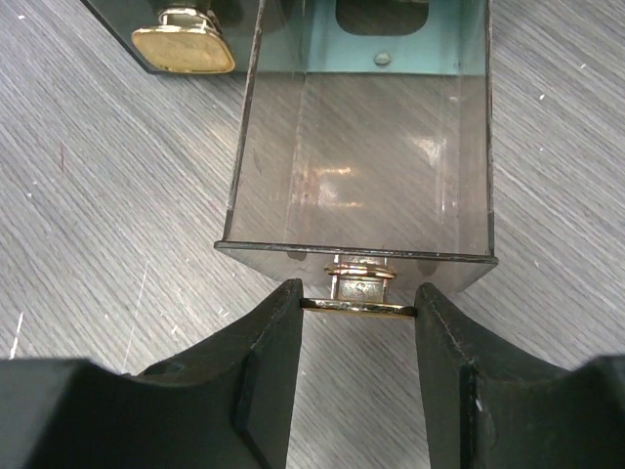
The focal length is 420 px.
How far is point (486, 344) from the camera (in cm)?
8.9
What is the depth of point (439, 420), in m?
0.100
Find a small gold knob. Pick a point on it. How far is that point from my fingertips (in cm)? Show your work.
Where the fingertips would meet: at (357, 291), depth ≈ 14.9 cm
Small gold knob: at (183, 46), depth ≈ 16.9 cm
Ahead = object depth - fingertip depth = 16.9 - 14.9 = 2.0 cm
Right of the fingertips ≈ -7.1 cm
Down from the fingertips ≈ -9.6 cm
Straight-line distance = √(ahead² + right² + down²) = √(2.0² + (-7.1)² + (-9.6)²) = 12.1 cm
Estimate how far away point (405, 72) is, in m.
0.207
